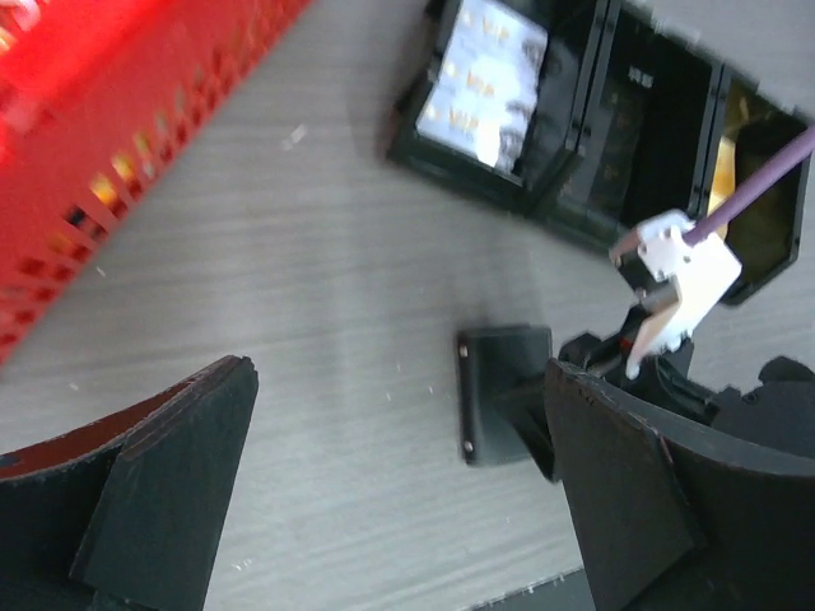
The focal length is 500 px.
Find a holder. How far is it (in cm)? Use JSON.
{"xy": [503, 407], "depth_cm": 35.9}
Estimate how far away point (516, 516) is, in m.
0.404
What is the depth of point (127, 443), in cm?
8.2
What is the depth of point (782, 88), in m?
0.567
